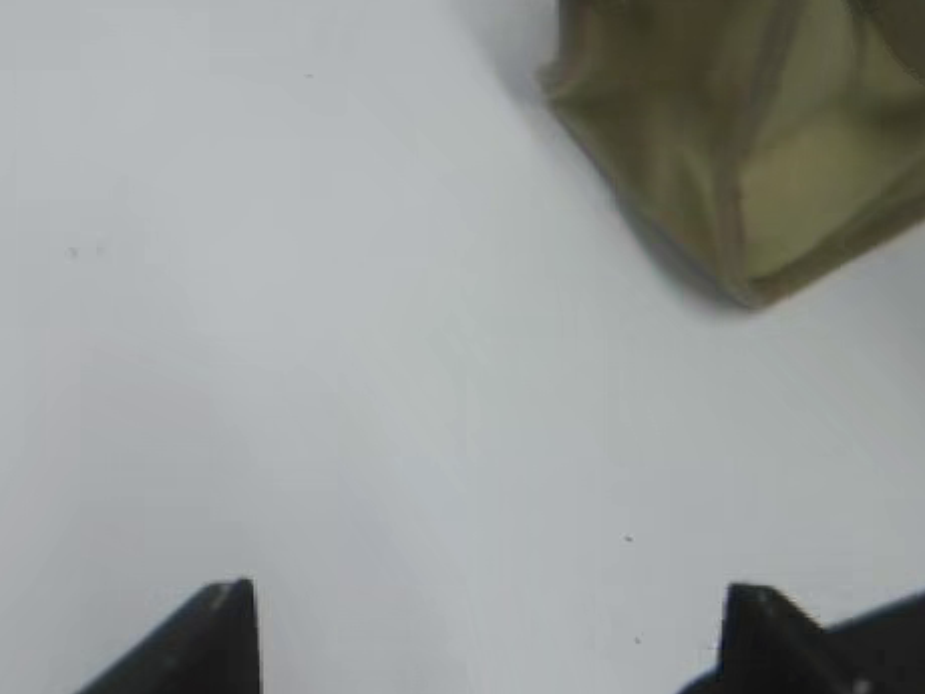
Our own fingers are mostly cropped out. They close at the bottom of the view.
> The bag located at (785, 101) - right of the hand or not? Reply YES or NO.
YES.
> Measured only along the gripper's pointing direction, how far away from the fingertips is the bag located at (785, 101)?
~24.0 cm.
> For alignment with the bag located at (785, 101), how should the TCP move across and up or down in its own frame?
Right 10.0 cm, up 4.7 cm.
